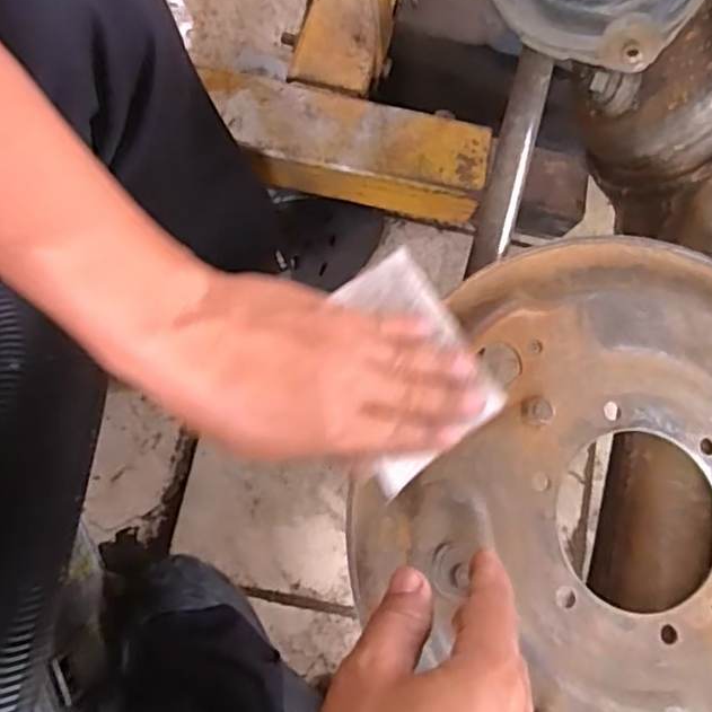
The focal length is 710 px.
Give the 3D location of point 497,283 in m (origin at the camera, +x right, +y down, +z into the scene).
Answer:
(0.081, -0.042, 0.395)

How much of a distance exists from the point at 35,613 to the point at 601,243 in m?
0.42

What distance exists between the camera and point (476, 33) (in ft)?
2.07

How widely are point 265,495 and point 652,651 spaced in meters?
0.42

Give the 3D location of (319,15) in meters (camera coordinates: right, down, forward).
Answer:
(-0.032, -0.312, 0.615)

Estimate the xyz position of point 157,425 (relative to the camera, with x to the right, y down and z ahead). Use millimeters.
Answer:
(-192, 64, 712)

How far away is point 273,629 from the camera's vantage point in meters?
0.69

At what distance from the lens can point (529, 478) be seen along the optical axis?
1.222 feet

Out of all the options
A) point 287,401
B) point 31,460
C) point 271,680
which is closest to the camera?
point 287,401

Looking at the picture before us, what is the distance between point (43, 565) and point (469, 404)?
1.020ft

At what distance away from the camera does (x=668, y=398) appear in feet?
1.27

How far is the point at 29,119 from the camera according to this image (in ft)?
0.88

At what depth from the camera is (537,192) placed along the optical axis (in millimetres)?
617

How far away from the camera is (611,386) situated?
1.260 feet

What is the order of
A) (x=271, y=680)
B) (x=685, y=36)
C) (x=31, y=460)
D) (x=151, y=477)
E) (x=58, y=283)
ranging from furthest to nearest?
(x=151, y=477)
(x=271, y=680)
(x=31, y=460)
(x=685, y=36)
(x=58, y=283)

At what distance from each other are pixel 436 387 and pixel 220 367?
0.12 metres

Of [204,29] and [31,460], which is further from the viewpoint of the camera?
[204,29]

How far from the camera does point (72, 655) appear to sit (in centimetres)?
51.4

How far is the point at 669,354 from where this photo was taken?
389 mm

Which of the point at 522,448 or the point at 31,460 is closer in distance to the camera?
the point at 522,448

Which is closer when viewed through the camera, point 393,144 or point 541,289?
point 541,289

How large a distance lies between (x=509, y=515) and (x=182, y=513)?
42.1 cm

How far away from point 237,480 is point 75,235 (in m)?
0.47
